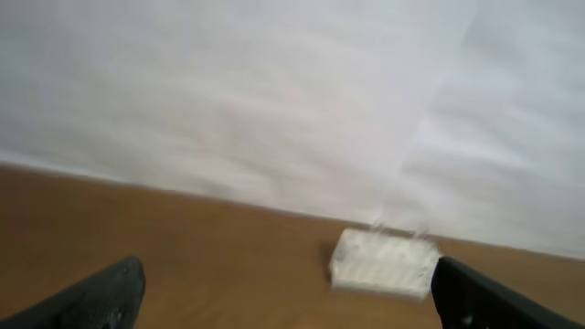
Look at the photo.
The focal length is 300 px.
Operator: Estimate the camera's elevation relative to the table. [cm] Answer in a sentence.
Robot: The camera is at 42.6 cm.
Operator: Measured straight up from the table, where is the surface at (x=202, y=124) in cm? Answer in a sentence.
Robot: It's 17.0 cm up.
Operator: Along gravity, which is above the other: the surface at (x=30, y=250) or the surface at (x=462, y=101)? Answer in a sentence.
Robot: The surface at (x=462, y=101) is higher.
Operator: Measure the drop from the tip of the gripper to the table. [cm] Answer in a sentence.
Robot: The tips are 34.7 cm up.
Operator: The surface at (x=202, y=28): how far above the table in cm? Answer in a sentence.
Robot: Its height is 33.5 cm.
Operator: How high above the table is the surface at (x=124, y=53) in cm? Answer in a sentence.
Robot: It's 27.0 cm up.
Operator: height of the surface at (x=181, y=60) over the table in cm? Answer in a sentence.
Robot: Its height is 27.8 cm.
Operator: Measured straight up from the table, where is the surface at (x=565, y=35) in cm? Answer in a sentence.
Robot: Its height is 45.5 cm.
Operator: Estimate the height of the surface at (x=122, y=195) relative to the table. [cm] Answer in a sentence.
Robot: Its height is 0.0 cm.
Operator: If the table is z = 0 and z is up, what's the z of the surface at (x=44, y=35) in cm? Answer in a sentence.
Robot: Its height is 27.1 cm.
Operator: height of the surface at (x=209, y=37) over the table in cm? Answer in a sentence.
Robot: It's 32.4 cm up.
